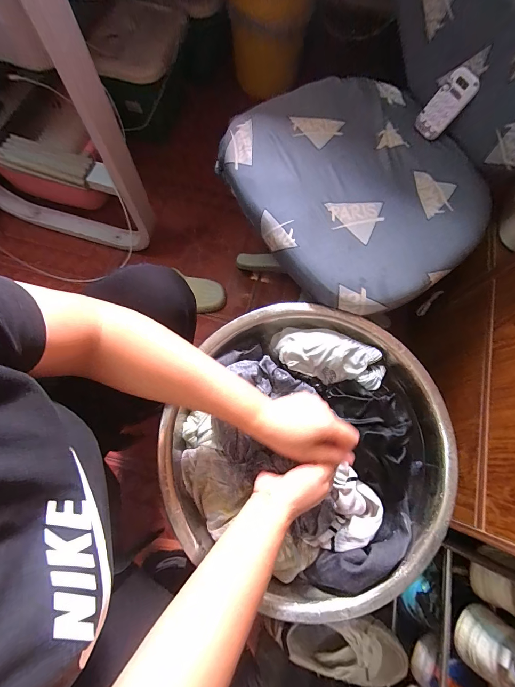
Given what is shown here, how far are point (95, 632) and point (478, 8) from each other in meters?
0.79

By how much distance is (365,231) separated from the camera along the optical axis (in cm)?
46.0

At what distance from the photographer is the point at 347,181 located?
48.6 cm

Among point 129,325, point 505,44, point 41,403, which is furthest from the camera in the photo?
point 505,44

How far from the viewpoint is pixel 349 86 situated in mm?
536

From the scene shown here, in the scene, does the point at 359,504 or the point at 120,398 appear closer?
the point at 359,504

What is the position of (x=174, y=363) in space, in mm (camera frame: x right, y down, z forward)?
(-85, 20, 320)

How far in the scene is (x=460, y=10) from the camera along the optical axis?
42.7 cm

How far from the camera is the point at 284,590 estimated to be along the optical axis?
0.37 meters

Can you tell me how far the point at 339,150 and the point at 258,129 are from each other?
0.13 meters

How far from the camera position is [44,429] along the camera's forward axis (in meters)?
0.24

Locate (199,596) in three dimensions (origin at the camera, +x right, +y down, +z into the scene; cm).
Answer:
(-5.4, 23.2, 28.8)

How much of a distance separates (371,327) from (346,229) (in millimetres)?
149

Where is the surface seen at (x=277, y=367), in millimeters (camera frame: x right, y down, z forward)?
(29, 35, 458)

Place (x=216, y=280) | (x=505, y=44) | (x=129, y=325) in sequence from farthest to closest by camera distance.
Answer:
(x=216, y=280) > (x=505, y=44) > (x=129, y=325)

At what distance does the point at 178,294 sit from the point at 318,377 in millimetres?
231

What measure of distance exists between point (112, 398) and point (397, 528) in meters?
0.45

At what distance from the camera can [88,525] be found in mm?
253

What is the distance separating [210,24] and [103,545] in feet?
3.95

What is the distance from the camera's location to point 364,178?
0.49 m

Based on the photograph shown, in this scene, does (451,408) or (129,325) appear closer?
(129,325)

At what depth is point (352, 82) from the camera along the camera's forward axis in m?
0.54
